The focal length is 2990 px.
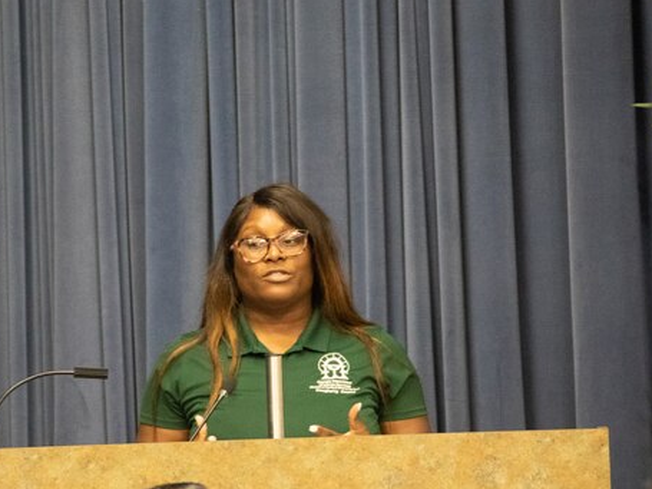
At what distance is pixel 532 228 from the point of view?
37.2ft

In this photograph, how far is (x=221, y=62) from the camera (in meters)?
11.7

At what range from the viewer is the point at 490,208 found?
36.9 feet

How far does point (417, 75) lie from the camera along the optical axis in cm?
1147

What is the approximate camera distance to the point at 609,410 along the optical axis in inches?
426

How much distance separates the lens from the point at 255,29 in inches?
463

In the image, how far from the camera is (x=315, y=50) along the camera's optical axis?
1157 cm

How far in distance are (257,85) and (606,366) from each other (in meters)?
1.89

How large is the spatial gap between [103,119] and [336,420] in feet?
13.0

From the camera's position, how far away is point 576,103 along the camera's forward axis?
1099 cm

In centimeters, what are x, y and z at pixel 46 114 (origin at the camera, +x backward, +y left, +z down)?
(-1185, 111, -52)

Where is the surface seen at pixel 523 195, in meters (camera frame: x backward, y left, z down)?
(-11.38, -0.75, -0.18)

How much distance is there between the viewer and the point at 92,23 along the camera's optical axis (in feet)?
38.9

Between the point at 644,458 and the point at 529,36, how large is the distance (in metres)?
1.70

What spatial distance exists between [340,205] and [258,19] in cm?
86

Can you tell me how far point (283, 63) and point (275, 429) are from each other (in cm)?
459

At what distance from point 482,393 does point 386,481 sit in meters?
4.45

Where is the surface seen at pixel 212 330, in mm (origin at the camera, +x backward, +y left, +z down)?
(-8523, 323, 245)
